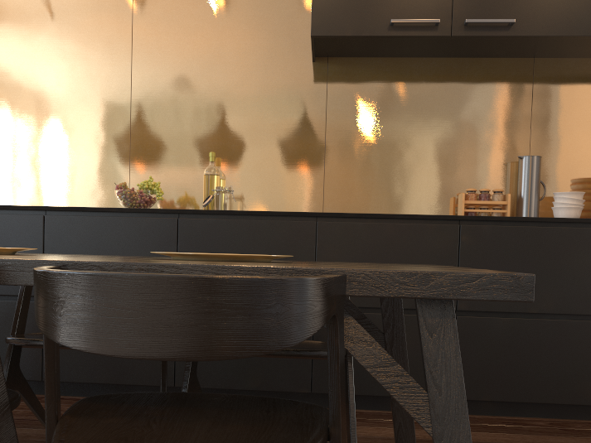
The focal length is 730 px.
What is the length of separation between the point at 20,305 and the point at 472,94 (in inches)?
103

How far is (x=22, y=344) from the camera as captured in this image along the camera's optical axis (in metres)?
2.22

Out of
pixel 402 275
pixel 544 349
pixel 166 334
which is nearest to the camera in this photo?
pixel 166 334

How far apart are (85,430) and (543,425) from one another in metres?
2.45

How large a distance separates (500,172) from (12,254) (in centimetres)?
281

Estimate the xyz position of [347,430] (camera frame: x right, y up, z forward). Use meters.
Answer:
(0.17, -0.66, 2.28)

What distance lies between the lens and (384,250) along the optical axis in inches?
129

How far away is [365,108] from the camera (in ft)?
13.2

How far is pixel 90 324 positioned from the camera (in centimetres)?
97

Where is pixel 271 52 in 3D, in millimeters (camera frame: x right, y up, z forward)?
(-133, 906, 4054)

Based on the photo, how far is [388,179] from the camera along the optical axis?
13.1 ft

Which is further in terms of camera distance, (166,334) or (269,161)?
(269,161)

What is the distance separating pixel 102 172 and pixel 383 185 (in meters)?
1.55

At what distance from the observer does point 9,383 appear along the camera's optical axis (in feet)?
7.70

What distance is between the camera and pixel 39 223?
3.35 meters

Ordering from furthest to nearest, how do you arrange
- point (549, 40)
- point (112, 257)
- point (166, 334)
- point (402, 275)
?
point (549, 40) > point (112, 257) > point (402, 275) > point (166, 334)

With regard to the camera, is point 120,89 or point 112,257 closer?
point 112,257

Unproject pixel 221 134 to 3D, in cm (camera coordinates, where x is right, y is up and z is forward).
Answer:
(-40, 47, 405)

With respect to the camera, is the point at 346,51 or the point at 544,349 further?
the point at 346,51

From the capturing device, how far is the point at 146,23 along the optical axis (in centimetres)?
409

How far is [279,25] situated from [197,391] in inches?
91.8

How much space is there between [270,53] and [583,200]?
1781 millimetres

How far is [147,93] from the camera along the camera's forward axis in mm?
4073
